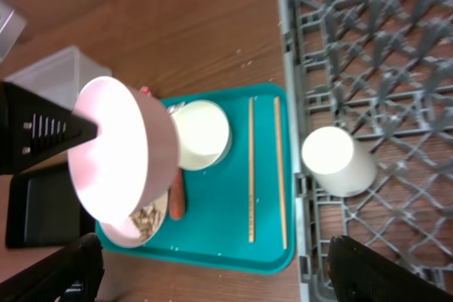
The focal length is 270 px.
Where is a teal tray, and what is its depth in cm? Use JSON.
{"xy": [204, 239], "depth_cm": 47.3}
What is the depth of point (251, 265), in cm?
43.1
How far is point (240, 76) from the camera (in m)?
0.503
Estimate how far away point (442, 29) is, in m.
0.350
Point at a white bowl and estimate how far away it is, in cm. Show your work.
Position in the image: (200, 117)
Opposite edges: (198, 101), (207, 166)
Size in the image = sqrt((207 - 198)^2 + (166 - 101)^2) = 66 px
True size: about 11.6 cm
Distance from the camera = focal length * true size / size in the image = 270 * 11.6 / 66 = 47.5 cm
